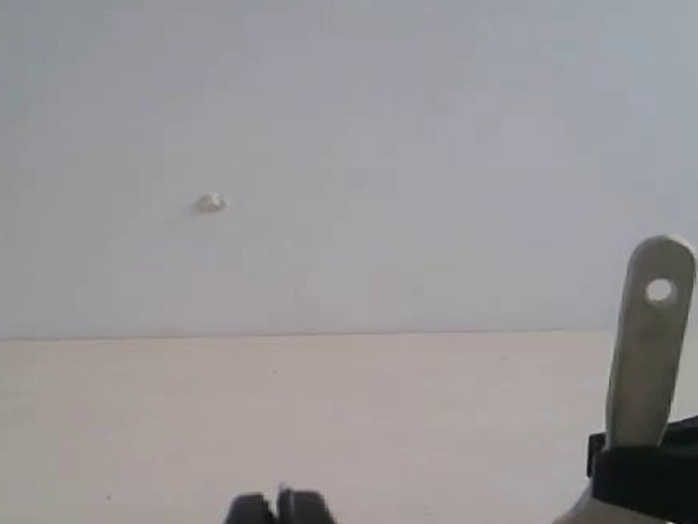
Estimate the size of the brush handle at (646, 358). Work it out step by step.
Physical size ~ 8.5 cm
Edges: (632, 446), (667, 237)
Size in pixels = sqrt((667 - 632)**2 + (446 - 237)**2) = 212 px
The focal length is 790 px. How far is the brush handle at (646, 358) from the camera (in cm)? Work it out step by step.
Depth = focal length * physical size / size in pixels = 790 * 8.5 / 212 = 31.7 cm
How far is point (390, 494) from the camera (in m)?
0.517
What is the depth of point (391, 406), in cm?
63.2
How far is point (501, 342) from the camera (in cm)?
77.8
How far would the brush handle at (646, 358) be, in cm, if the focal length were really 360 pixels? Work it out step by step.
Depth = focal length * physical size / size in pixels = 360 * 8.5 / 212 = 14.4 cm
